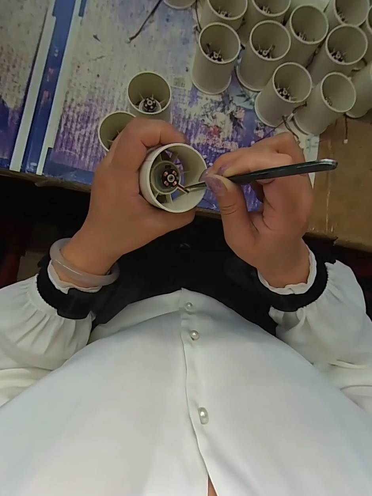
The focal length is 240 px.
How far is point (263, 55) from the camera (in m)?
0.30
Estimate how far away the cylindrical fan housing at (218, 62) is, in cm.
31.6
